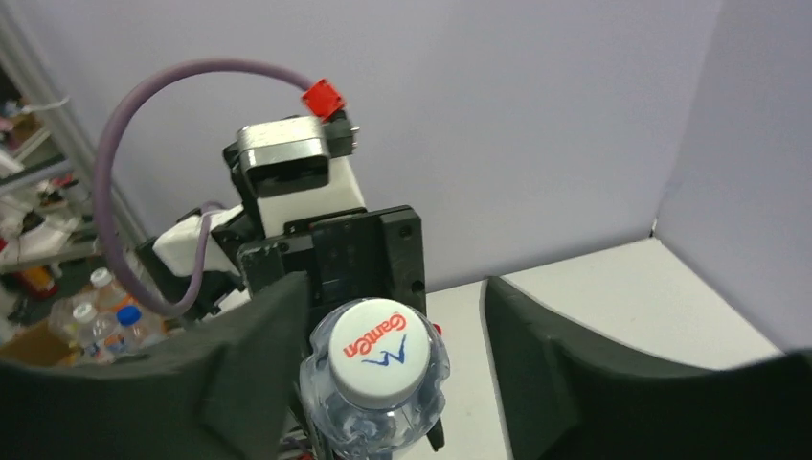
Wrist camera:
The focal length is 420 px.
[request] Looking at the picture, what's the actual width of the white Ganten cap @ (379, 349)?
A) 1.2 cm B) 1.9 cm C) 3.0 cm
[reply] C
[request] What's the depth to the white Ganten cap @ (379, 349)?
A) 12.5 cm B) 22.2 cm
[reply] A
